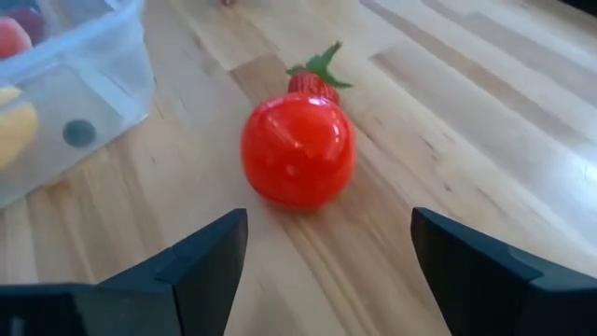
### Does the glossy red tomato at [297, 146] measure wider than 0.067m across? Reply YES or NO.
NO

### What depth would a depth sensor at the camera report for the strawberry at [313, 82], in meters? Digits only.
0.161

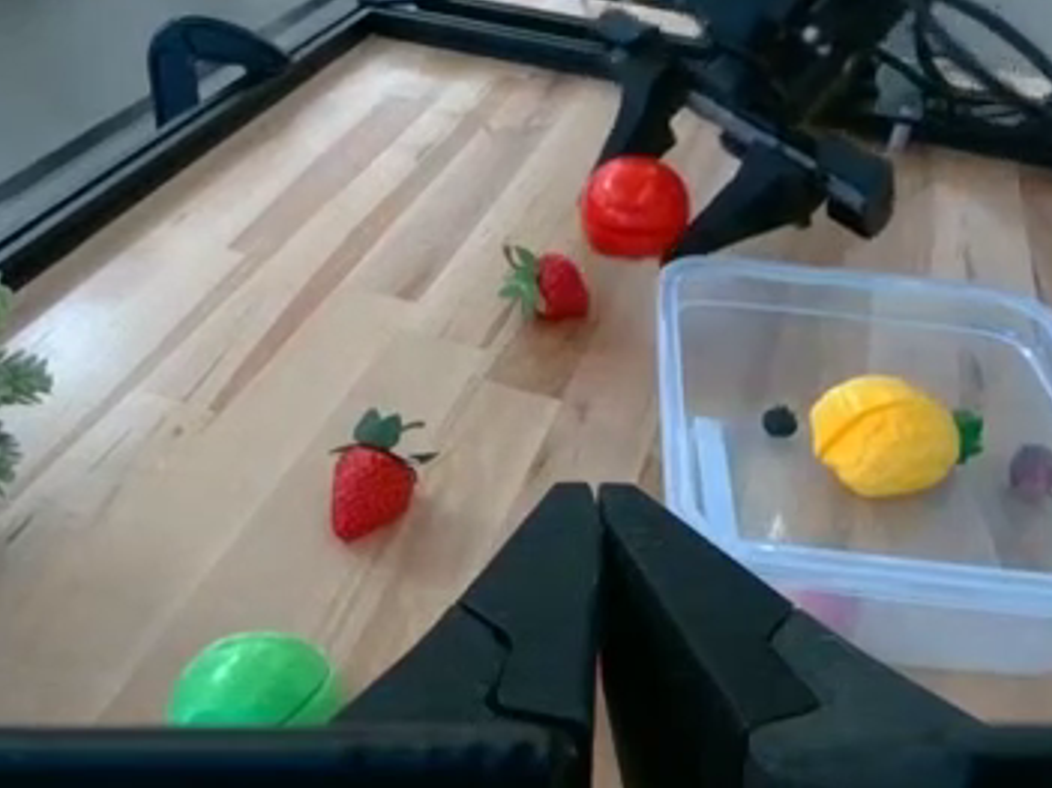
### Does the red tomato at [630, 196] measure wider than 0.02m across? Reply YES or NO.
YES

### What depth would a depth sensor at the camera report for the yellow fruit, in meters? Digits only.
0.382

